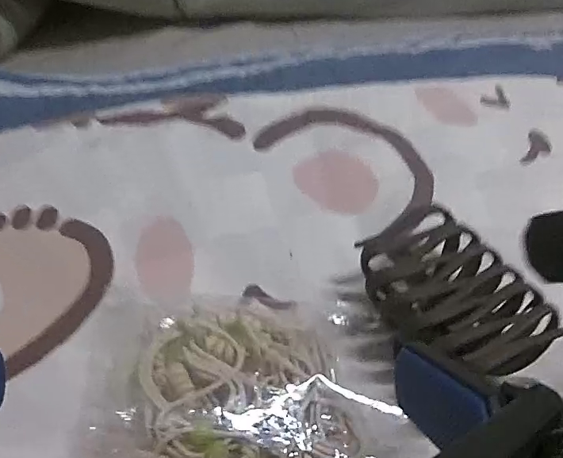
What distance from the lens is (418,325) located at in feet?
0.74

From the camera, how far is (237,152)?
1.082 feet

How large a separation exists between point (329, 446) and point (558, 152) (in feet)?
0.82

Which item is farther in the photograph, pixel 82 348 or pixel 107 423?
pixel 82 348

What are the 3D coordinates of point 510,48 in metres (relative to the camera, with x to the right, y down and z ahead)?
(0.202, -0.152, 0.472)

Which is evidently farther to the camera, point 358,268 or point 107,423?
point 358,268

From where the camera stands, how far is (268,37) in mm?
489

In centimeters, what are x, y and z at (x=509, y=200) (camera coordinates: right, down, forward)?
(13.2, -1.5, 32.5)

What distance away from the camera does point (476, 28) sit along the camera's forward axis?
20.64 inches

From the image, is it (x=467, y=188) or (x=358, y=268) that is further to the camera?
(x=467, y=188)

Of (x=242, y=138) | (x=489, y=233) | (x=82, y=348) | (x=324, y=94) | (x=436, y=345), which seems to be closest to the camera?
(x=436, y=345)

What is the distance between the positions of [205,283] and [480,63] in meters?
0.29

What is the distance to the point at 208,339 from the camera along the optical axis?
0.780 feet

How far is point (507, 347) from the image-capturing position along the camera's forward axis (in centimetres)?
21.3

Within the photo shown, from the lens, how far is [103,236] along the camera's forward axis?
0.29 metres

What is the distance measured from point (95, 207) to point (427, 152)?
191mm

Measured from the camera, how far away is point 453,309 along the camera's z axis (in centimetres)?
22.9

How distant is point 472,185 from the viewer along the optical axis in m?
0.33

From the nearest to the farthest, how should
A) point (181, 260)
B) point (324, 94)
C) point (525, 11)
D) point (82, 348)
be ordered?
point (82, 348)
point (181, 260)
point (324, 94)
point (525, 11)

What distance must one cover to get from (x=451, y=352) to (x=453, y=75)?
0.26 m

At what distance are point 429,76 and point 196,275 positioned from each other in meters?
0.23

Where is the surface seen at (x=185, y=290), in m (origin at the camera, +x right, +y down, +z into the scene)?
(-0.044, 0.029, 0.273)

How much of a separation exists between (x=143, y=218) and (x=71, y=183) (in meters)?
0.05
